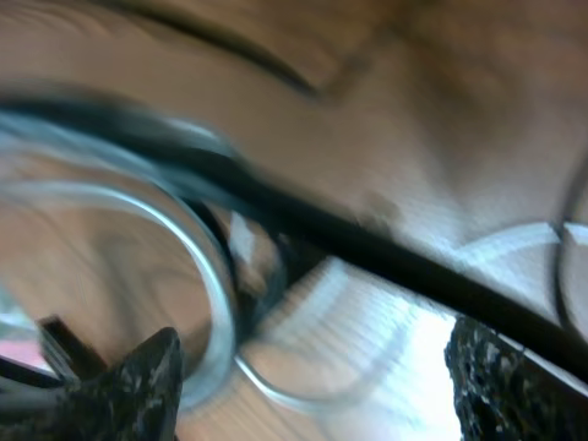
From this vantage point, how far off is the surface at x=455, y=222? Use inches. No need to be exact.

8 in.

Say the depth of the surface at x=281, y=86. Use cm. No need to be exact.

25 cm.

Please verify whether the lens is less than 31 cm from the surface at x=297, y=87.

Yes.

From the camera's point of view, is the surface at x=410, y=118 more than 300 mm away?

No.

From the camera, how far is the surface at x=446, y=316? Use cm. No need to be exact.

20 cm.

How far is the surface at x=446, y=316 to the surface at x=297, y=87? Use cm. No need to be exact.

16 cm.

